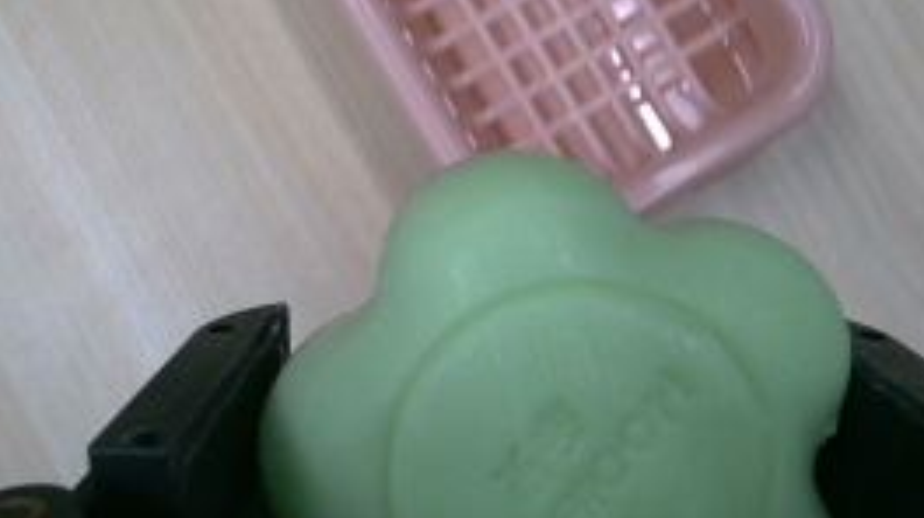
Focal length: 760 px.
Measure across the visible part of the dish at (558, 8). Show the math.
Real span ≈ 9.4 cm
Opposite edges: (369, 43), (831, 43)
Span in pixels = 831 − 369 = 462 px
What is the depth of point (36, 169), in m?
0.185
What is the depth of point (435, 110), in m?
0.152
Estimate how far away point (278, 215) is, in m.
0.185
